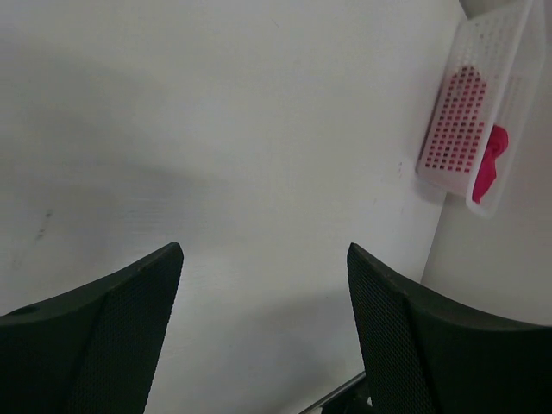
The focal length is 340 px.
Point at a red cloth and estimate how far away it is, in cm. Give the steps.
Location: (497, 144)
Opposite edges: (478, 203), (503, 128)
Size in the image = sqrt((503 - 478)^2 + (203 - 128)^2) = 79 px
True size ≈ 13.3 cm
Depth = focal length * true size / size in the image = 340 * 13.3 / 79 = 57.2 cm
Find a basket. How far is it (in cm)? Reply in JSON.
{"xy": [497, 56], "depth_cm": 50.6}
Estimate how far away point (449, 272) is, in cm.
78.9
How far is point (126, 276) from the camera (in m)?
0.103
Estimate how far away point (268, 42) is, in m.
0.292
